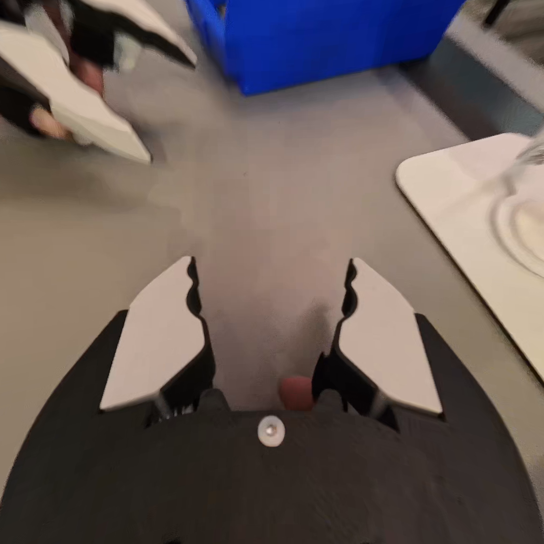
What's the distance from my viewpoint to the spot at (524, 341)? Measure in centimeters.
Answer: Approx. 15.5 centimetres.
Compared with the spot at (194, 288), is the spot at (176, 355) closer to the camera?
Answer: Yes.
Which one is farther, camera-wise: the spot at (534, 201) or the spot at (476, 416)?
Answer: The spot at (534, 201).
What distance is the spot at (247, 40) from the camera at? Measure in centimeters.
Answer: Approx. 21.1 centimetres.
What's the camera's distance to the spot at (485, 371)? Measure in centimeters.
Answer: Approx. 15.1 centimetres.
need distance the spot at (534, 201) to the spot at (524, 341)
Measure in centimeters.
Answer: Approx. 12.9 centimetres.
Please determine how far apart the spot at (476, 416) and the spot at (247, 40) are. Measure in centimeters.
Answer: Approx. 30.2 centimetres.
